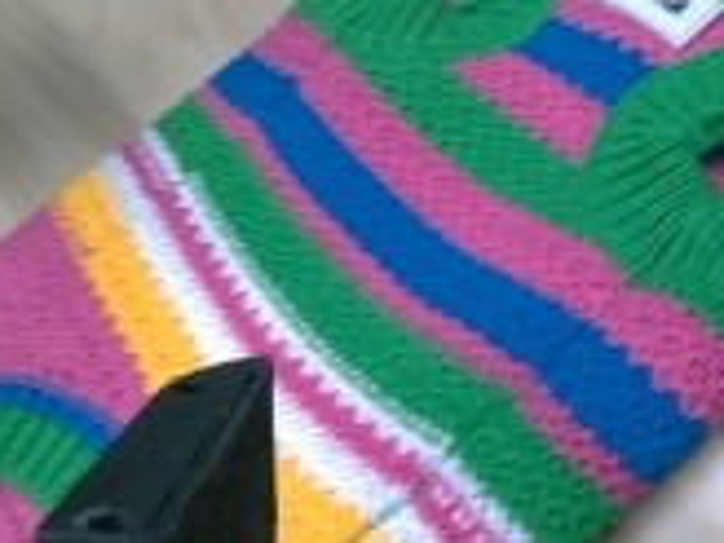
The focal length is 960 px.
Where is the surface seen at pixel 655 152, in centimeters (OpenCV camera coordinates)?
(5.7, -2.3, 18.4)

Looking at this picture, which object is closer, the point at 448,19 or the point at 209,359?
the point at 209,359

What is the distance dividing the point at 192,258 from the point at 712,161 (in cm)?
11.7

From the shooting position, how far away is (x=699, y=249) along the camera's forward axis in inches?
6.69

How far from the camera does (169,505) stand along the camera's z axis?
0.233 feet

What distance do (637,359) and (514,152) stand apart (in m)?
0.062

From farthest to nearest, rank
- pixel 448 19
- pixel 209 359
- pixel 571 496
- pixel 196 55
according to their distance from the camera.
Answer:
pixel 196 55 → pixel 448 19 → pixel 209 359 → pixel 571 496

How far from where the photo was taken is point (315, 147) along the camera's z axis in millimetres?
226

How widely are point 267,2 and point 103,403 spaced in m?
0.132

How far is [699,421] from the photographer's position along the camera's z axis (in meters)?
0.155

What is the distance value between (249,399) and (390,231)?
119mm

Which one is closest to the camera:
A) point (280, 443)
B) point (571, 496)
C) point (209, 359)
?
point (571, 496)

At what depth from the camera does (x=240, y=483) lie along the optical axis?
8.6 centimetres

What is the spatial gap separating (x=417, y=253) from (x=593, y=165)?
4.0 centimetres

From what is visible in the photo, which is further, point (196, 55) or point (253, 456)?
point (196, 55)

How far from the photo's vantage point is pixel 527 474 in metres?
0.160

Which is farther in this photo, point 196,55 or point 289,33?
point 196,55

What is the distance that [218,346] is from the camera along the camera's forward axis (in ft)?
0.684

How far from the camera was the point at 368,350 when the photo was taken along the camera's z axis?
0.190m

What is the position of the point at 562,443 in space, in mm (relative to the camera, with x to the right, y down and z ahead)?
(34, 29, 159)

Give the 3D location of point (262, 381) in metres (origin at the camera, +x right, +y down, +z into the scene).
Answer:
(-0.010, 0.011, 0.096)

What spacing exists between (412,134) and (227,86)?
61 mm

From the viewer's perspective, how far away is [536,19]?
228 millimetres
